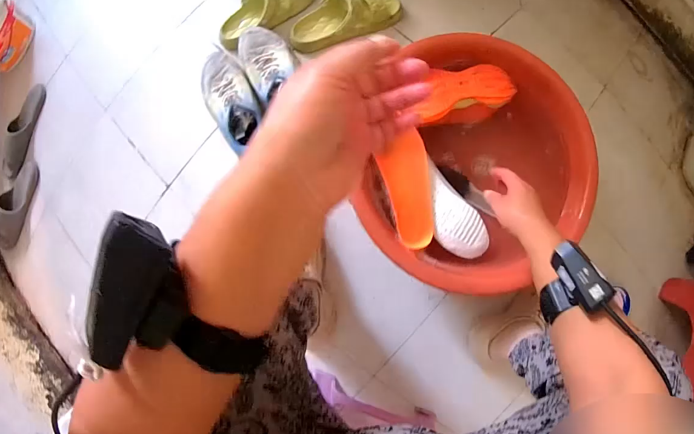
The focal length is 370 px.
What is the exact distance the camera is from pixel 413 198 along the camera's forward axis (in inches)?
24.49

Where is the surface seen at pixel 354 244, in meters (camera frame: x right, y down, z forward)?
(0.015, 0.055, 0.744)

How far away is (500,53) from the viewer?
1.997 feet

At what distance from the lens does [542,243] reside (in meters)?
0.38

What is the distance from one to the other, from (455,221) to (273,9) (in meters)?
0.60

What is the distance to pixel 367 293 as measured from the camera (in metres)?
0.74

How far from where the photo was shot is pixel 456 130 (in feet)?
2.19

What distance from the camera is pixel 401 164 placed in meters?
0.62

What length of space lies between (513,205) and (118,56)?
0.99 m

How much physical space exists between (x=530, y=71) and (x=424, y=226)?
357mm

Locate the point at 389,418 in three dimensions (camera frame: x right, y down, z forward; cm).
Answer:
(7.5, 40.3, 66.7)

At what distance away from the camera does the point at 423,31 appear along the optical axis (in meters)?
0.79

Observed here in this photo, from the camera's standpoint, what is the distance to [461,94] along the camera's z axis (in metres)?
0.62

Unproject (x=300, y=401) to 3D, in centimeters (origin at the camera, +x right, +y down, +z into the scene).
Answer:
(-4.9, 17.5, 32.6)

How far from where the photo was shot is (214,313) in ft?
0.56
